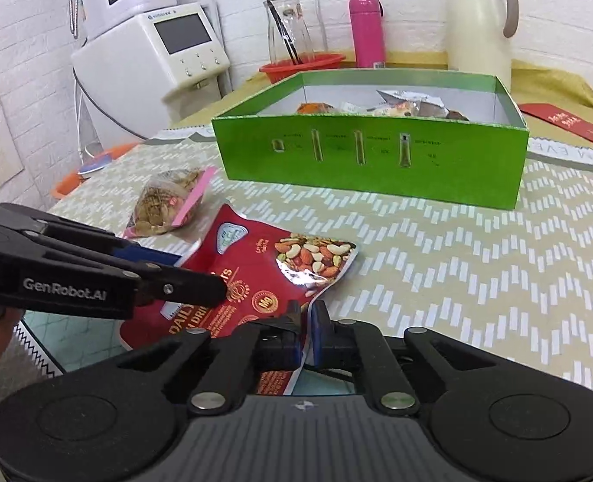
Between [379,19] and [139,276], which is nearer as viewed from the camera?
[139,276]

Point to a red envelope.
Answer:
(577, 128)

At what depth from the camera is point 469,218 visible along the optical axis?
0.715 feet

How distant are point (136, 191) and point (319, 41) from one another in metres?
0.567

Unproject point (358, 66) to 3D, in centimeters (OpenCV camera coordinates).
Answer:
(12.6, -35.7, 58.8)

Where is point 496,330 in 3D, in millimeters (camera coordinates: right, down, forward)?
(106, 49, 144)

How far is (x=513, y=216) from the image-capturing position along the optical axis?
209mm

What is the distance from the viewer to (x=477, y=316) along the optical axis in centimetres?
15.4

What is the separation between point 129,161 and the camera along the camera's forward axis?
0.466 metres

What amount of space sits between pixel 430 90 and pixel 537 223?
24.3cm

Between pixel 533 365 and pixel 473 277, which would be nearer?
pixel 533 365

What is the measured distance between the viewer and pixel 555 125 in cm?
33.6

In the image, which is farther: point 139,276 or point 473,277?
point 473,277

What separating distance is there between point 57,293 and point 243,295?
0.367ft

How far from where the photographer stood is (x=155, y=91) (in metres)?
0.662

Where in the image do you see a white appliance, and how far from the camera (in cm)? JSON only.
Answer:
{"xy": [152, 58], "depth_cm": 60.2}

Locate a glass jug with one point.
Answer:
(289, 32)

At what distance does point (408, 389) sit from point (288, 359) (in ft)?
0.139

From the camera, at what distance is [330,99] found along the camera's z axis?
0.432 meters

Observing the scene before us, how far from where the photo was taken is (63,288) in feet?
0.286
